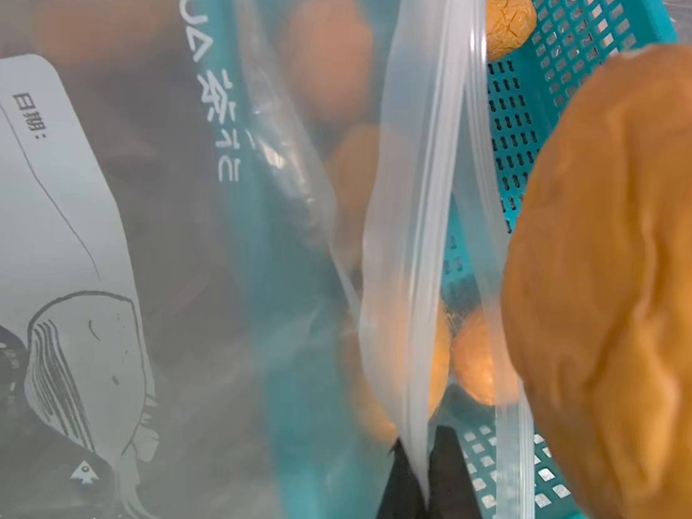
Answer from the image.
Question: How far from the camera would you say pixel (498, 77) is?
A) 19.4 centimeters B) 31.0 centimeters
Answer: B) 31.0 centimeters

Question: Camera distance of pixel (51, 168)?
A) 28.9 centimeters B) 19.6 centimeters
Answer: B) 19.6 centimeters

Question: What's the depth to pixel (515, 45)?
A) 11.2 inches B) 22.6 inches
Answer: A) 11.2 inches

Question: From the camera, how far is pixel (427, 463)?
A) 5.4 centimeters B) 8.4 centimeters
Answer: B) 8.4 centimeters

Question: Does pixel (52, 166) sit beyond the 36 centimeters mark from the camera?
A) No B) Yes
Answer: A) No

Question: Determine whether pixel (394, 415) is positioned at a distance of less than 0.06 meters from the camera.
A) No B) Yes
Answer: A) No

